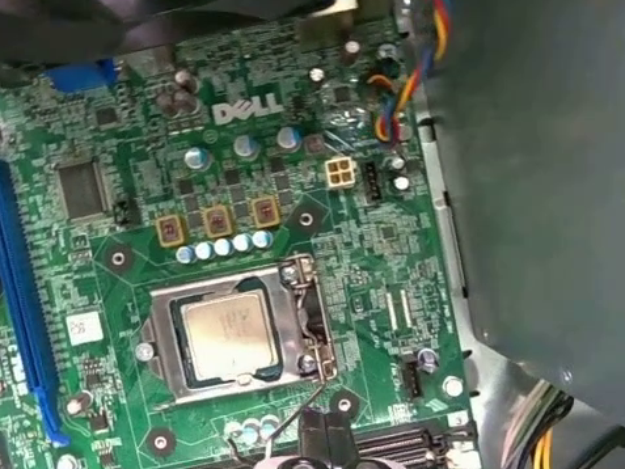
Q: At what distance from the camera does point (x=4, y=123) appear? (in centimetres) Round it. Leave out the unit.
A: 20
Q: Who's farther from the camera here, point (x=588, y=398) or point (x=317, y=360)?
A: point (x=317, y=360)
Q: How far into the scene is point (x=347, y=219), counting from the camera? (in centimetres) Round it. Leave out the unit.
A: 20
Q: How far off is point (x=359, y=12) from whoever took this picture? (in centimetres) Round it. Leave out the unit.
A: 20
